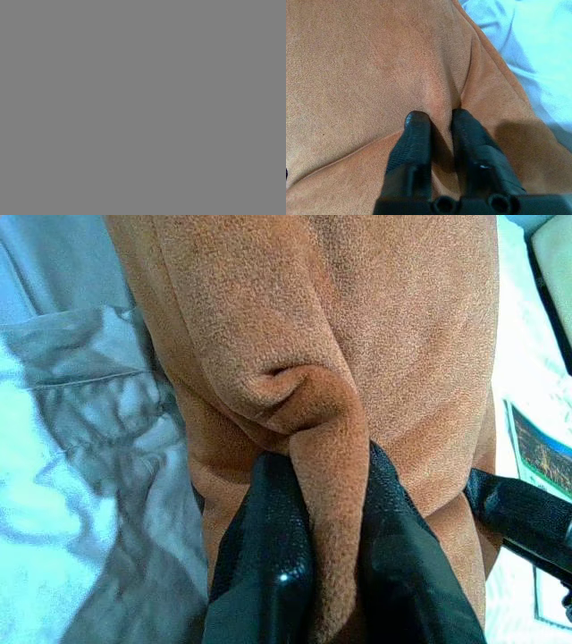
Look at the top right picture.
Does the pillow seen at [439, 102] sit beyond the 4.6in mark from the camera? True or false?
false
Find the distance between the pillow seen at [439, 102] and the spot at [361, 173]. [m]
0.072m
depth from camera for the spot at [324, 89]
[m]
0.101m
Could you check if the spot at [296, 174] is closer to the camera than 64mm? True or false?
false
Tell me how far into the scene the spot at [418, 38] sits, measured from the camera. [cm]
8.7cm
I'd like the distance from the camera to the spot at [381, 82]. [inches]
3.8in
